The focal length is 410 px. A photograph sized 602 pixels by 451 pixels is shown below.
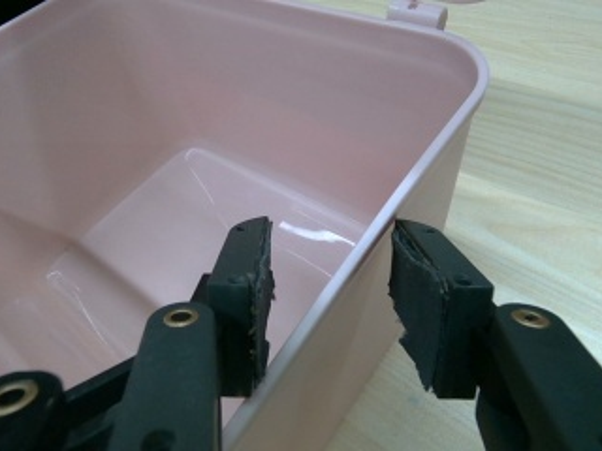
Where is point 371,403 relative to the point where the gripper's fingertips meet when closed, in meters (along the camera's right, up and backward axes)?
(0.025, -0.076, -0.077)

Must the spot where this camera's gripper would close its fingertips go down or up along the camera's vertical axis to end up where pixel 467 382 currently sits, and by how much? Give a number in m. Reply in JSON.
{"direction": "down", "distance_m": 0.023}

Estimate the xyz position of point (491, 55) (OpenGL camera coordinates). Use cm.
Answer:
(15.4, 13.7, -32.9)

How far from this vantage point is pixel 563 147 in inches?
10.34

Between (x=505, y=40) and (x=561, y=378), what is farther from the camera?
(x=505, y=40)

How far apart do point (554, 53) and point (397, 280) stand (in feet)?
1.056

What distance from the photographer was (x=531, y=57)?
0.321m

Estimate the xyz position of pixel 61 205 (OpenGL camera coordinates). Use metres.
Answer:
(-0.148, 0.012, -0.250)

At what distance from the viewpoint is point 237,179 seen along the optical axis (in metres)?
0.278

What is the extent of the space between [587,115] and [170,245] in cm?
29.0

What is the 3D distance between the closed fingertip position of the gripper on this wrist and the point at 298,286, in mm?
119

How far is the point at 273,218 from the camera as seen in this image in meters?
0.257

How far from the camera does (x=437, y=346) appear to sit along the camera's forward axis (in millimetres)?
74

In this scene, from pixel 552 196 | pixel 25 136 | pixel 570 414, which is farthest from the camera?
pixel 552 196

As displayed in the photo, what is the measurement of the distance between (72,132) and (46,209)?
0.162 ft

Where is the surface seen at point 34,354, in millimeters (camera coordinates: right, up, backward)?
(-146, -71, -221)

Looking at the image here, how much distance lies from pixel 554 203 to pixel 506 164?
3.8 cm

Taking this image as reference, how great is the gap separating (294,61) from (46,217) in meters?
0.175

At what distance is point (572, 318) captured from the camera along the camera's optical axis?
0.199m

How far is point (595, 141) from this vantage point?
261 mm

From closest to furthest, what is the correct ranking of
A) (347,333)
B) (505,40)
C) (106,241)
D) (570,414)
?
(570,414) < (347,333) < (106,241) < (505,40)

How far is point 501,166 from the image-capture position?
26.1cm

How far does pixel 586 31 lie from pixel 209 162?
1.044 ft

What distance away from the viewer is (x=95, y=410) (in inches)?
2.48

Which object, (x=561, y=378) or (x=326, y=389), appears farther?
(x=326, y=389)

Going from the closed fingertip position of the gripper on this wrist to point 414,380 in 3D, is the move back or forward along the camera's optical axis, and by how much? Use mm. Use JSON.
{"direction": "forward", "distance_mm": 80}

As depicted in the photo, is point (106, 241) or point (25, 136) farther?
point (106, 241)
